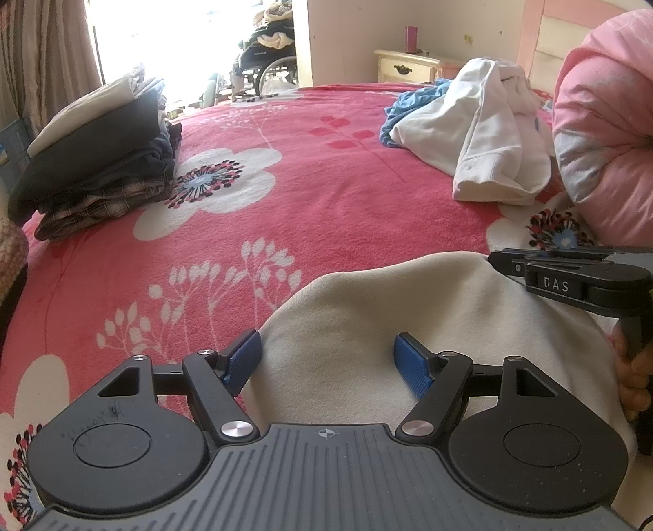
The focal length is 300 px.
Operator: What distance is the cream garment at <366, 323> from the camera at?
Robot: 6 in.
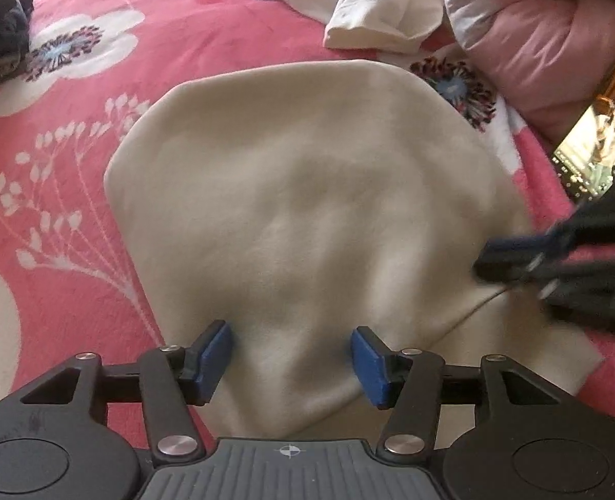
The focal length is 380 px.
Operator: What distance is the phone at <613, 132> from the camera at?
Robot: 10 in.
